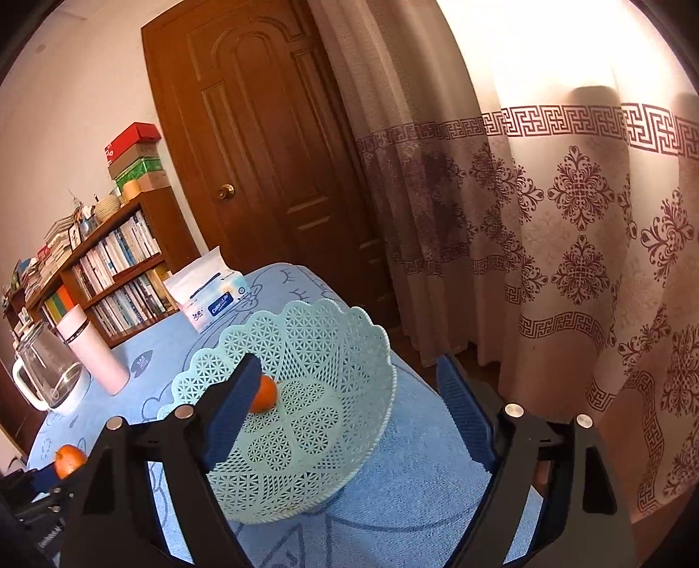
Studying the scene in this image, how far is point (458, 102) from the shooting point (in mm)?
511

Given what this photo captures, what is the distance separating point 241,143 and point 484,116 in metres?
0.94

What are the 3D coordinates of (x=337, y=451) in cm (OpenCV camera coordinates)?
(-0.7, 12.2, 17.2)

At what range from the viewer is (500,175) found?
17.64 inches

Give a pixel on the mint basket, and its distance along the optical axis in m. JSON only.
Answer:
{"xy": [332, 345], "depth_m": 0.250}

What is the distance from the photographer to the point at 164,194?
0.91 meters

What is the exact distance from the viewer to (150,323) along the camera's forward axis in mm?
1041

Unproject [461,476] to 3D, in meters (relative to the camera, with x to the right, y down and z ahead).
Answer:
(0.073, 0.121, 0.128)

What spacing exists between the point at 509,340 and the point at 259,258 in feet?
3.40

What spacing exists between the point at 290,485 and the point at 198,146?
48.52 inches

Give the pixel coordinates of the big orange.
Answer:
(68, 460)

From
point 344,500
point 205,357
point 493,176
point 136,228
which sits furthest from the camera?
point 136,228

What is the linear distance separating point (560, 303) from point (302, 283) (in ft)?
1.63

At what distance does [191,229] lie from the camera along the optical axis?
1.08 meters

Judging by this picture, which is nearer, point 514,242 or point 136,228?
point 514,242

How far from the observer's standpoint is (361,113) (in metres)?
0.69

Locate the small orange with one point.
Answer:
[265, 394]

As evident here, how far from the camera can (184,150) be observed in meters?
0.92

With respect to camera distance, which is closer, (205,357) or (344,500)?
(344,500)

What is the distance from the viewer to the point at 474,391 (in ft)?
0.26
